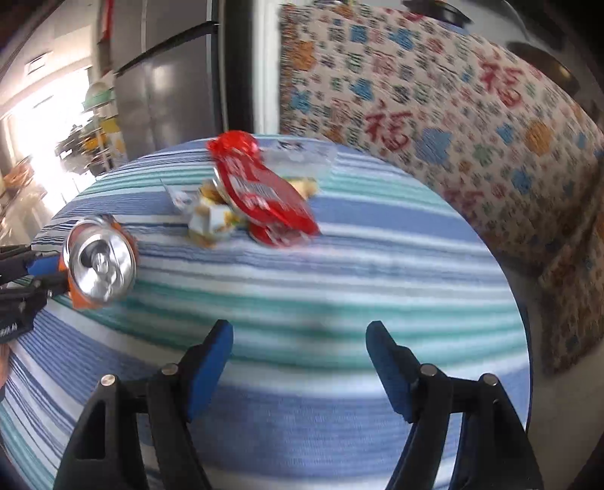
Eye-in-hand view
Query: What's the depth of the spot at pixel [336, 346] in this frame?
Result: 13.7 cm
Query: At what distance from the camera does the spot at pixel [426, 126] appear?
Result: 41.7 cm
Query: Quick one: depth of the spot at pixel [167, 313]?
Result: 14.5 cm
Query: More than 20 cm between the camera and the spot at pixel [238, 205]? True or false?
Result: False
